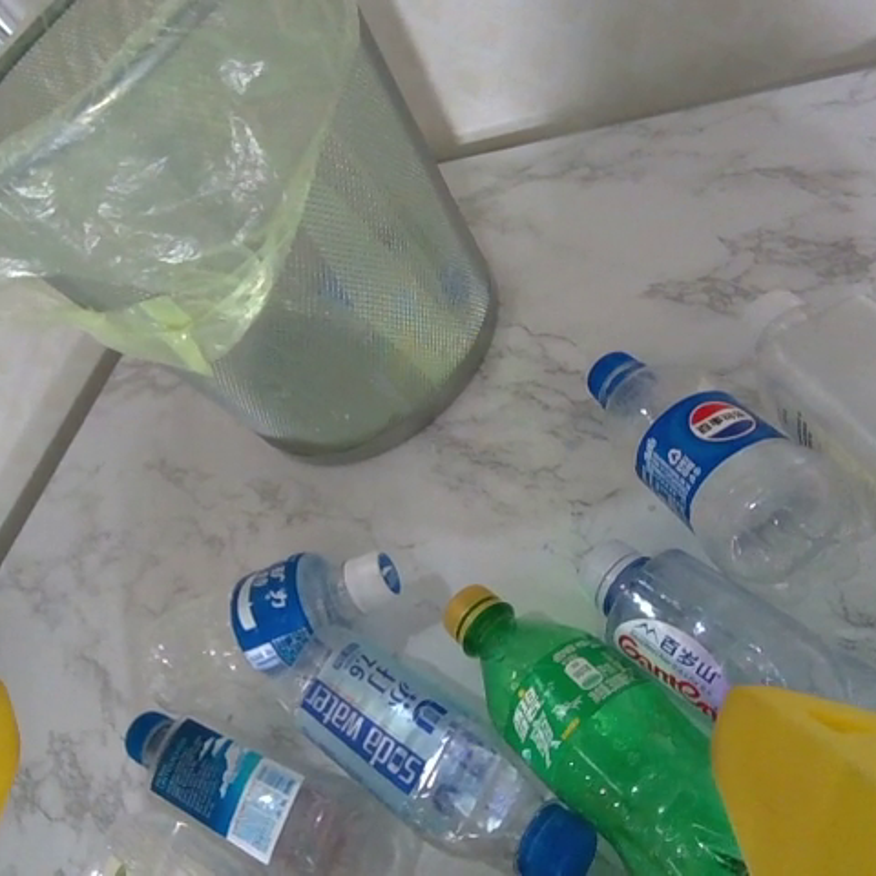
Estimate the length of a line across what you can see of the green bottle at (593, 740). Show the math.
Real size: about 6.0 cm
Opposite edges: (547, 785), (657, 680)
Size in pixels = sqrt((657 - 547)^2 + (785 - 680)^2) = 152 px
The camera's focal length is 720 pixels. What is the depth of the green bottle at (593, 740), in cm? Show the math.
Distance = focal length * real size / size in pixels = 720 * 6.0 / 152 = 28.4 cm
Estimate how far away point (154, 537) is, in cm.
58.4
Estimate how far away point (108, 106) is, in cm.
27.6
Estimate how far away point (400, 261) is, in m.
0.407
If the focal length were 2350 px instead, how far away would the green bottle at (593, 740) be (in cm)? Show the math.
Distance = focal length * real size / size in pixels = 2350 * 6.0 / 152 = 92.8 cm
